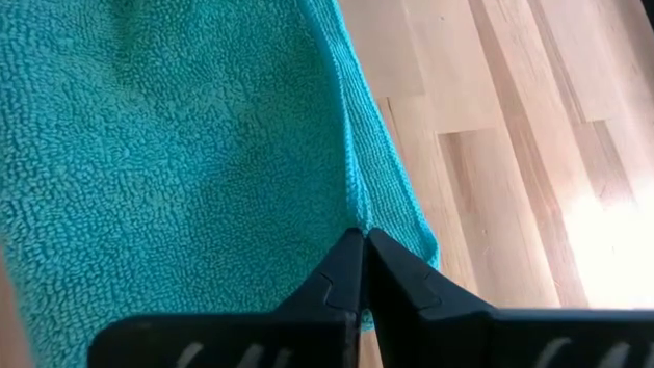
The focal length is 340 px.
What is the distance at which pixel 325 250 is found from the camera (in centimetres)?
13.7

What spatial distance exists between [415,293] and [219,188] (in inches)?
3.87

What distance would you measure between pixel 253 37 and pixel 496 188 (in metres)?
0.141

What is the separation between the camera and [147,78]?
0.144 metres

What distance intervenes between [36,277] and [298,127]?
11.1cm

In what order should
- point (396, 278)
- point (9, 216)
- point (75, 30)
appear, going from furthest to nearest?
point (75, 30) → point (9, 216) → point (396, 278)

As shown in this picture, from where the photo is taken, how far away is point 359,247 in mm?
89

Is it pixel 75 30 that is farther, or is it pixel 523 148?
pixel 523 148

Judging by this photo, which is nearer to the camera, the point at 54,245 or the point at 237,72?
the point at 54,245

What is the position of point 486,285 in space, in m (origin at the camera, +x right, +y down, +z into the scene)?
(0.076, 0.048, 0.159)

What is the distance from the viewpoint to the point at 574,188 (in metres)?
0.184

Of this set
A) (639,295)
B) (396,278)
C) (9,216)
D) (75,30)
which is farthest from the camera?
(639,295)

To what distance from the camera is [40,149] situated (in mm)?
128

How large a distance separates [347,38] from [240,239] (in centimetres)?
10.4

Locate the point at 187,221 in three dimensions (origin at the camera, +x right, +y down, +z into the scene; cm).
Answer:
(-5.5, 1.5, 13.4)

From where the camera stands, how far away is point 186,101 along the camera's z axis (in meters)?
0.144

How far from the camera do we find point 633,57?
22.0cm

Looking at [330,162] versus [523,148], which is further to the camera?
[523,148]

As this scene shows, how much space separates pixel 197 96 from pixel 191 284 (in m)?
0.078

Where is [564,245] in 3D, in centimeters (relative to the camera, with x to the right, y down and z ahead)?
(12.5, 3.3, 17.3)

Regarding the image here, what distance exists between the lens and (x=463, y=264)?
159mm

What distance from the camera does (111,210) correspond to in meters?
0.129

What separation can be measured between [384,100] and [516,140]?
0.256 ft
